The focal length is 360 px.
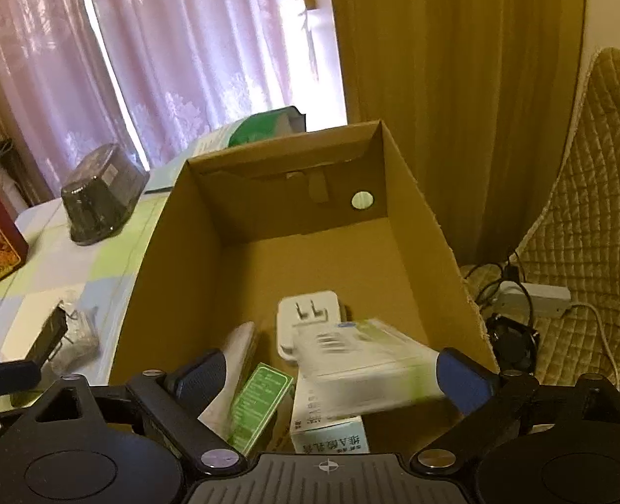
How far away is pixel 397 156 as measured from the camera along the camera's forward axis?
30.5 centimetres

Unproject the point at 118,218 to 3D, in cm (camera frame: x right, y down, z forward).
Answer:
(-30.5, -5.4, 53.4)

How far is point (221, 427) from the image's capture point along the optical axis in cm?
22.2

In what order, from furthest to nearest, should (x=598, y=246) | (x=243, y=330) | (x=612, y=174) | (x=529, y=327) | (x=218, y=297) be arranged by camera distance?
(x=529, y=327) > (x=598, y=246) > (x=612, y=174) > (x=218, y=297) > (x=243, y=330)

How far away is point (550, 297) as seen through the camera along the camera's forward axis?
602mm

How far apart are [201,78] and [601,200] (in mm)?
1393

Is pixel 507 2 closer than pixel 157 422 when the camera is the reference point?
No

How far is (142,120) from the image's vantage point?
4.558 feet

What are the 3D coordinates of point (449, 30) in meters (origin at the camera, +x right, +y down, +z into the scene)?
(0.229, -0.378, 0.512)

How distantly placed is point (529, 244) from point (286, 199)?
0.62 m

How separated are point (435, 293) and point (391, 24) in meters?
0.47

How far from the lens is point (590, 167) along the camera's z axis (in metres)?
0.52

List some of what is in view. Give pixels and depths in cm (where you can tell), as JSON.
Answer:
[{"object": "white plug adapter", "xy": [309, 317]}, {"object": "open cardboard carton", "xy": [166, 267], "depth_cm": 29.3}, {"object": "white roll", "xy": [235, 366], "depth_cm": 27.9}, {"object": "white-and-green medicine box", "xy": [364, 366]}, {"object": "small green box", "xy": [260, 401], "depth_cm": 24.1}, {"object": "floor power strip", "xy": [536, 296], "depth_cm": 61.1}]

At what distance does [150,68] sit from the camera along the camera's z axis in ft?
4.13

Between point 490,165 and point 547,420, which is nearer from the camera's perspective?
point 547,420

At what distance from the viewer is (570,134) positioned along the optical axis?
2.113 ft

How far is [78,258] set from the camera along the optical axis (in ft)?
1.65

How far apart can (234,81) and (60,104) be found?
798 mm
